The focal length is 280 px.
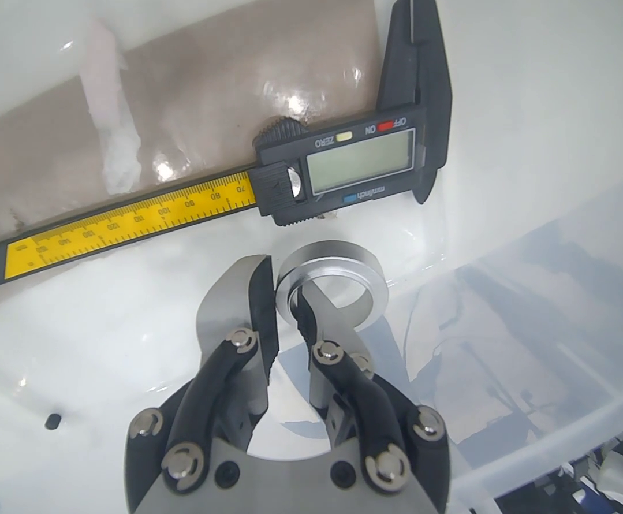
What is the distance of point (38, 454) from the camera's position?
157 millimetres

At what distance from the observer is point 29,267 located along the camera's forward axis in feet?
0.31

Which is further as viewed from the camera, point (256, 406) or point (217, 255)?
point (217, 255)

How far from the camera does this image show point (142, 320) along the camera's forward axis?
0.13 meters

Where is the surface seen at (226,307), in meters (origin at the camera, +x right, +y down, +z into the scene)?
(-0.033, 0.020, 0.105)

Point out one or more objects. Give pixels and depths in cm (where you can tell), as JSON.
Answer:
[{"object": "clear plastic bin", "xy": [556, 309]}, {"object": "silver metal ring", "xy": [325, 250]}, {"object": "digital caliper", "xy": [360, 164], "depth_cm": 10.5}]

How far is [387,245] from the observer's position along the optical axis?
14.8 centimetres

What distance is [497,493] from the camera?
0.271 feet

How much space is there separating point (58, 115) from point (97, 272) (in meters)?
0.06

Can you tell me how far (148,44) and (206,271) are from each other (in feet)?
0.28

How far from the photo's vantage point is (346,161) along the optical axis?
103 mm

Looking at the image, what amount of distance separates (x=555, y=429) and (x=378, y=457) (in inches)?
3.00

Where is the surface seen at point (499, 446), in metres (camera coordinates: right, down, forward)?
(0.065, 0.065, 0.092)

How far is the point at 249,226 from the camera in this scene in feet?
0.40

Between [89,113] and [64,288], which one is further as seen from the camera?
[64,288]

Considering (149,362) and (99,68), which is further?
(149,362)

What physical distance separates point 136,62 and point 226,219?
0.198 feet

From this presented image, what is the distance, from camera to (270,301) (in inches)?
4.81
